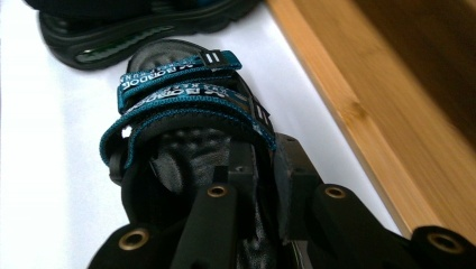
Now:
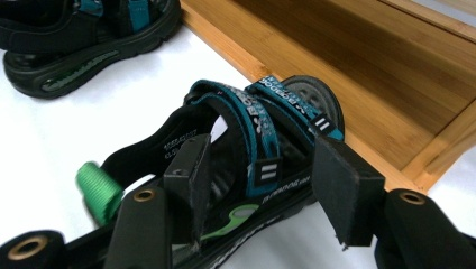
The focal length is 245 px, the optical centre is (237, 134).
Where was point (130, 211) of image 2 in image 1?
on the gripper
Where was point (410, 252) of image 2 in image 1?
on the gripper
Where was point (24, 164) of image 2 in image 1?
[43, 150]
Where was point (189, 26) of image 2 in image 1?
[270, 8]
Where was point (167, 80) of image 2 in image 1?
hidden
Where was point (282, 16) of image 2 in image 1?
[401, 23]
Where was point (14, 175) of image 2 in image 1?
[31, 161]
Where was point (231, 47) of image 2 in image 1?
[320, 58]
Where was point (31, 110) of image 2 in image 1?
[63, 79]
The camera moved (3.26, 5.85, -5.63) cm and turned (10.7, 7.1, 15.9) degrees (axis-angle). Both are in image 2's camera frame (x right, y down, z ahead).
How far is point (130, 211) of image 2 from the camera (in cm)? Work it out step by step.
In image 1: it moves with the camera, so can't triangulate
Depth ≈ 6.1 cm
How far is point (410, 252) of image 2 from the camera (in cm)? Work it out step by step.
In image 1: it moves with the camera, so can't triangulate
Depth ≈ 5.0 cm
